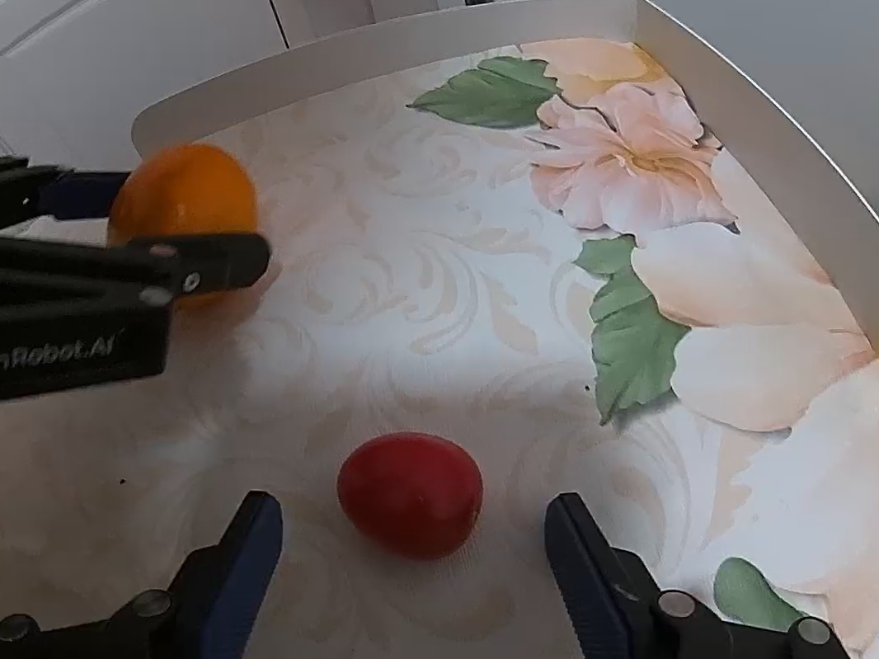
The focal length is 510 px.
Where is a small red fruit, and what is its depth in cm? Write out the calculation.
Location: (410, 491)
Edges: (347, 459), (475, 523)
Apparent span = √((475 − 347)² + (523 − 459)²) = 143 px
Physical span ≈ 3.3 cm
Depth = focal length × physical span / apparent span = 510 × 3.3 / 143 = 11.8 cm
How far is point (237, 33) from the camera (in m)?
0.85
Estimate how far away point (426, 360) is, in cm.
15.0
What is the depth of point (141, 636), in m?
0.06
